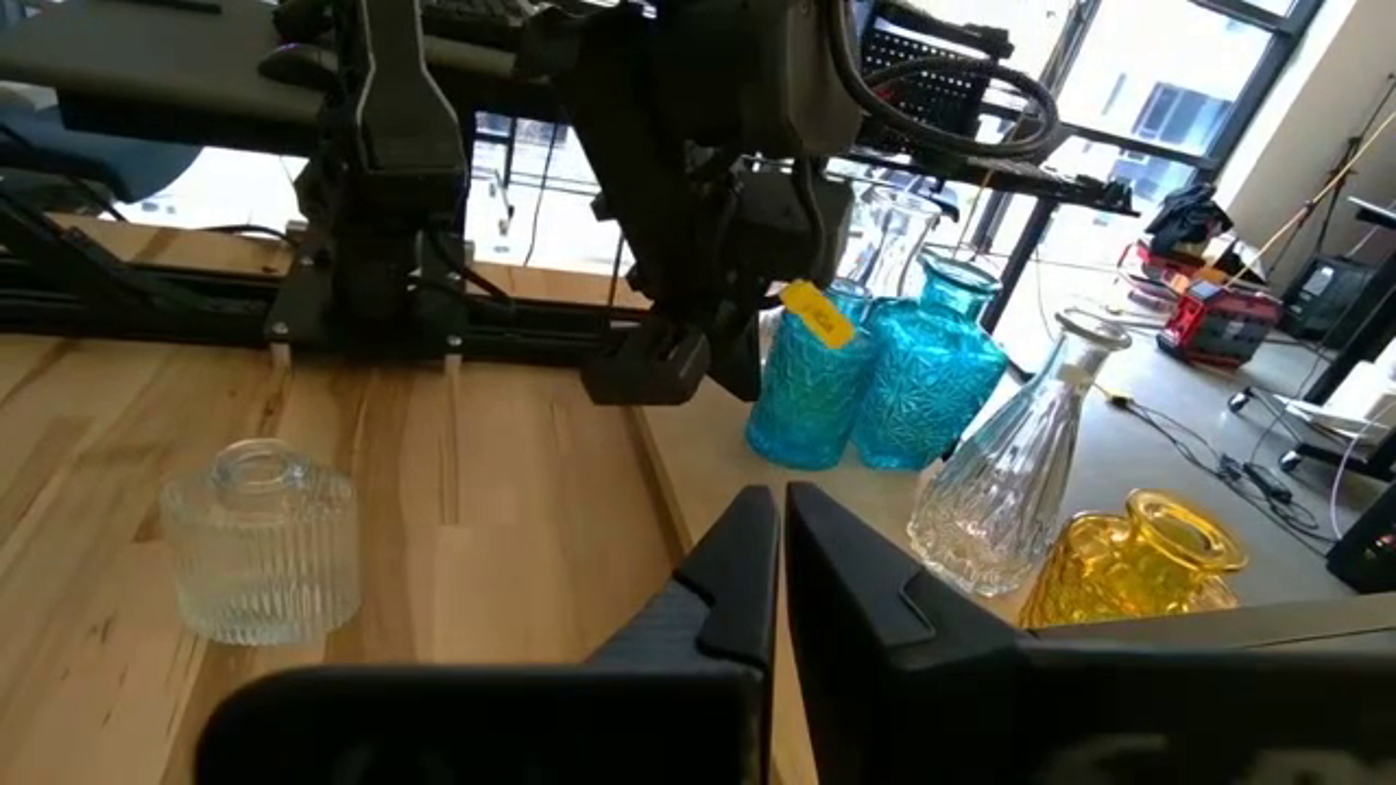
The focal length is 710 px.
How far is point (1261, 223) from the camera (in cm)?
472.2
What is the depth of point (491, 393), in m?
0.49
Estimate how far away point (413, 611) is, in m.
0.33
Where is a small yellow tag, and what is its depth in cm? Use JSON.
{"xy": [808, 304], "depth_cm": 36.2}
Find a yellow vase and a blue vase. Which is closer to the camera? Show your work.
Yellow vase: pixel (1141, 563), depth ~ 28.1 cm
Blue vase: pixel (943, 363), depth ~ 39.6 cm
Compare the depths: 28.1 < 39.6
Closer: yellow vase
